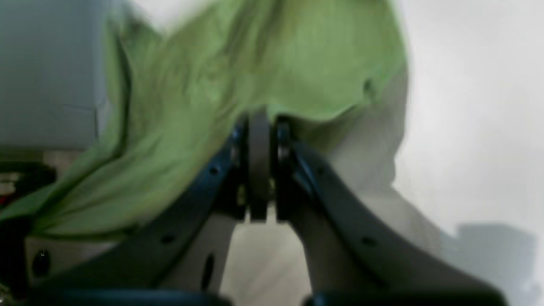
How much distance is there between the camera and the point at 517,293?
17.2 centimetres

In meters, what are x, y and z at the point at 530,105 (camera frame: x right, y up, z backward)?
(0.186, 0.034, -0.179)

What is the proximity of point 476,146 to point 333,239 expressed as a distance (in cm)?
19.5

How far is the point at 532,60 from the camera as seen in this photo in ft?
0.595

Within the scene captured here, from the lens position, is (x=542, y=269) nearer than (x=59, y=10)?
Yes

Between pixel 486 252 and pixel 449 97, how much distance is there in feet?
0.398

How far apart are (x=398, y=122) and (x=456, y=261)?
0.116m

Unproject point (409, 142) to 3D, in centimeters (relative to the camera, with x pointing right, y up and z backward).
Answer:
(11.8, 0.9, -21.5)

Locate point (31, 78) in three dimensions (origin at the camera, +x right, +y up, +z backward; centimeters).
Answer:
(-51.0, 15.7, -50.5)

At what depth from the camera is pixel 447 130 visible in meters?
0.205

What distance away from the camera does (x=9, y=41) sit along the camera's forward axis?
487 mm

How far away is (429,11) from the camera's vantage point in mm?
222

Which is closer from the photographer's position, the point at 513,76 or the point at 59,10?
the point at 513,76

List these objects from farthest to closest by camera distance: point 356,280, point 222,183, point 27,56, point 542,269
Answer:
point 27,56, point 542,269, point 222,183, point 356,280

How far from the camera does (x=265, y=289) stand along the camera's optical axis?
29.1cm

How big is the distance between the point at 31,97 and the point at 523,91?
762mm

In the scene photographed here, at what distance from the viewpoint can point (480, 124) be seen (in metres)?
0.194

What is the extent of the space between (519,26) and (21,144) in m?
0.755

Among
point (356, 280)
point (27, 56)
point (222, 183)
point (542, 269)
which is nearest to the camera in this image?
point (356, 280)

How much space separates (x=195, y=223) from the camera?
6.2cm

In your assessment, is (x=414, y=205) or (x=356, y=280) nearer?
(x=356, y=280)

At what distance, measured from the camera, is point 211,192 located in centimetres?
7.3
